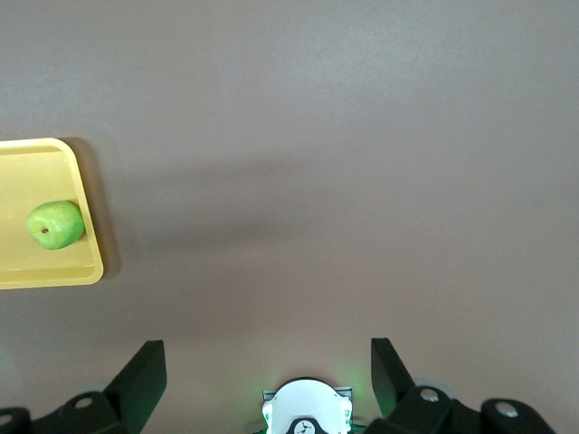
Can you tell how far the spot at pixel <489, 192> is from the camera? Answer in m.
Approx. 0.587 metres
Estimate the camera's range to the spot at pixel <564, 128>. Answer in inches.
Approx. 21.6 inches
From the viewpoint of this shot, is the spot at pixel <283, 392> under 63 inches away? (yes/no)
Yes
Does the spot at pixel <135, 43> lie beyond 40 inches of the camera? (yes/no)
No
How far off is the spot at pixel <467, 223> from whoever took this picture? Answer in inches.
Approx. 23.9 inches
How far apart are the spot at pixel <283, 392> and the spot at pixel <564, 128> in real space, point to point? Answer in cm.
Approx. 68.9 centimetres
